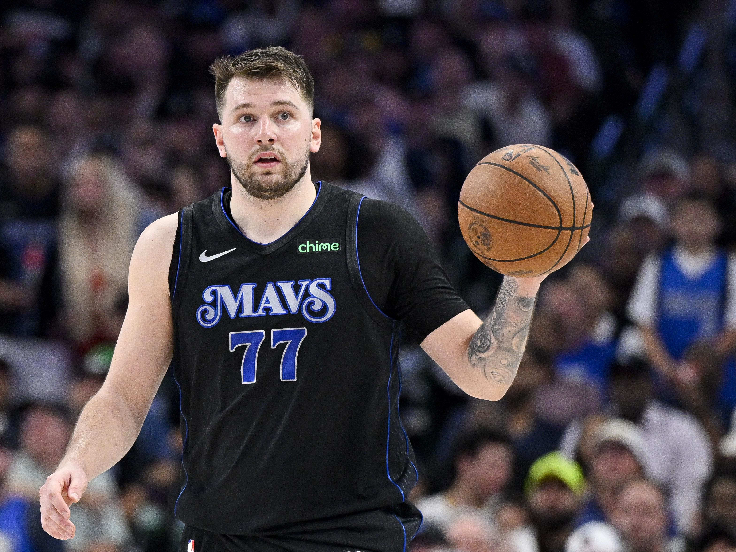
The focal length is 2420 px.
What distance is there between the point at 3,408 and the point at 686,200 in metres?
4.90

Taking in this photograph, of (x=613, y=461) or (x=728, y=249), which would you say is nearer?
(x=613, y=461)

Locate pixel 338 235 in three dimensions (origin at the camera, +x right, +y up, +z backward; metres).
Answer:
(-0.09, 0.12, -7.15)

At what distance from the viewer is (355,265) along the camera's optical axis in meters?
7.02

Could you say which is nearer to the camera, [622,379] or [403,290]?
[403,290]

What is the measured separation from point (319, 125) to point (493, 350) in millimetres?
1010

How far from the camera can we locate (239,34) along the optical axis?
2566cm

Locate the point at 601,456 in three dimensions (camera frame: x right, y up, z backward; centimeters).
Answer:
(138, -107, -1431)

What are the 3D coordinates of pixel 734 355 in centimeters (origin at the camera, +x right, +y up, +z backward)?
(246, -54, -1631)

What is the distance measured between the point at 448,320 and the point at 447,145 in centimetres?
1397

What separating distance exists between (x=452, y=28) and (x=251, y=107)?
1770cm

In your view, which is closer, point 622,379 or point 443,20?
point 622,379

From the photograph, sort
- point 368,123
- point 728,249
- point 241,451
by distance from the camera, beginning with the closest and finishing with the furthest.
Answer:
point 241,451 → point 728,249 → point 368,123

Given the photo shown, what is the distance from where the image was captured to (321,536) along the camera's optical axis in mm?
6749

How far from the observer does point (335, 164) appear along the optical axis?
17858 mm

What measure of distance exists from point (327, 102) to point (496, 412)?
24.3ft

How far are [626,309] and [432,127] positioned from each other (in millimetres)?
5099

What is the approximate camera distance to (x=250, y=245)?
7145mm

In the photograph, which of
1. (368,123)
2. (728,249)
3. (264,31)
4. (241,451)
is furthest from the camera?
(264,31)

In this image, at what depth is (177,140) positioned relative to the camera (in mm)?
21828

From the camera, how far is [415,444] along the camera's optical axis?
693 inches

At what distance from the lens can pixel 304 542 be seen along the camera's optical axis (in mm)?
6760

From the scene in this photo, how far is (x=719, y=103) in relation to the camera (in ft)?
69.9
